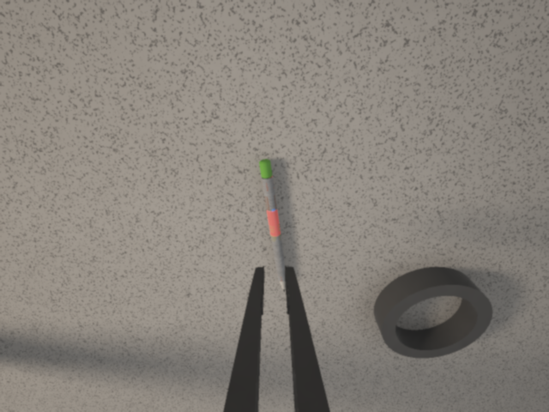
1. Measure the gap from the fingertips to the pen. In cm, please. Leave out the unit.
6.2
2. Horizontally speaking, is the roll of tape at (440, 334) right of the tool tip? True or false?
True
3. Would the gripper have to move left or right to meet point (9, 379)?
left
4. Find how much the roll of tape is above or below the end effector axis, per the wrist camera. In cm, please. Leave out the unit. Use signs: + is down.
13.6
5. How far in the gripper's pointing direction does the roll of tape lie beyond the fingertips, in cm? Leave out the unit.
6.3
6. Across and up/down, how far is point (28, 338) from where the TCP is pointing, in cm? Leave out the unit. Positive means left and down.
27.9, 15.9
7. In this image, how far are the gripper's fingertips from point (86, 3), in cm? Leave out the unit.
20.0
8. Quick one: in the hand's frame, is point (9, 379) up or down from the tool line, and how far, in cm? Leave out the unit. Count down as positive.
23.8
